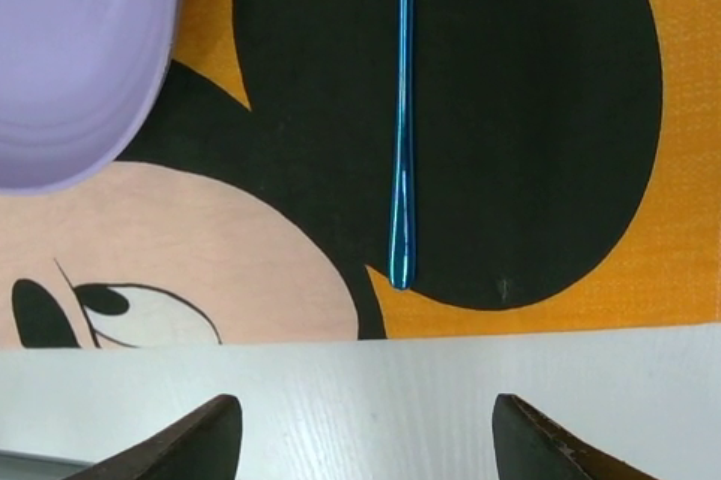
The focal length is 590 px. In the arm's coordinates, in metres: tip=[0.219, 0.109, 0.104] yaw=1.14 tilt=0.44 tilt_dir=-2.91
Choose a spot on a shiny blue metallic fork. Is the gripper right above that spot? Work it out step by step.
Shiny blue metallic fork: pixel (401, 265)
Going straight down, the gripper lands at: (435, 257)
Gap right in the image ≈ -0.014 m
Gap up in the image ≈ -0.005 m
Image right, in the arm's axes = (cos(yaw), sin(yaw)) = (cos(1.14), sin(1.14)) = (0.418, 0.909)
Image up, in the arm's axes = (-sin(yaw), cos(yaw)) = (-0.909, 0.418)
Move = gap right × image right + gap up × image up = -0.014 × (0.418, 0.909) + (-0.005) × (-0.909, 0.418) = (-0.001, -0.015) m
Goal = tip + move = (0.219, 0.109) + (-0.001, -0.015) = (0.218, 0.094) m
Length of the move = √((-0.001)² + (-0.015)²) = 0.015 m
Lined up (within 0.02 m)? 0.015 < 0.02, so yes
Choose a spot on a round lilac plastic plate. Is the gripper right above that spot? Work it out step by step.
Round lilac plastic plate: pixel (36, 59)
Going straight down, the gripper lands at: (435, 257)
Gap right in the image ≈ -0.160 m
Gap up in the image ≈ 0.065 m
Image right, in the arm's axes = (cos(yaw), sin(yaw)) = (cos(1.14), sin(1.14)) = (0.418, 0.909)
Image up, in the arm's axes = (-sin(yaw), cos(yaw)) = (-0.909, 0.418)
Move = gap right × image right + gap up × image up = -0.160 × (0.418, 0.909) + 0.065 × (-0.909, 0.418) = (-0.126, -0.118) m
Goal = tip + move = (0.219, 0.109) + (-0.126, -0.118) = (0.093, -0.009) m
Length of the move = √((-0.126)² + (-0.118)²) = 0.173 m
Lined up (within 0.02 m)? 0.173 ≥ 0.02, so no
